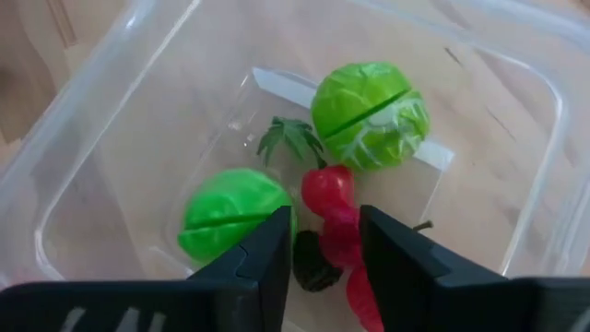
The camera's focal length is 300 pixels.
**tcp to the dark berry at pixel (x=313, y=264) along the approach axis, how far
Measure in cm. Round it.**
1cm

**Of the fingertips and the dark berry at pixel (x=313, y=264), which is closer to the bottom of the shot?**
the dark berry at pixel (x=313, y=264)

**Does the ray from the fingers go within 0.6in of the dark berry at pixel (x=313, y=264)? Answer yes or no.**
no

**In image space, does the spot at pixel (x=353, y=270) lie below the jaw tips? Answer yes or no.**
yes

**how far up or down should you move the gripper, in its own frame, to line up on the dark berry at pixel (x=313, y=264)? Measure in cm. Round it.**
down by 3cm

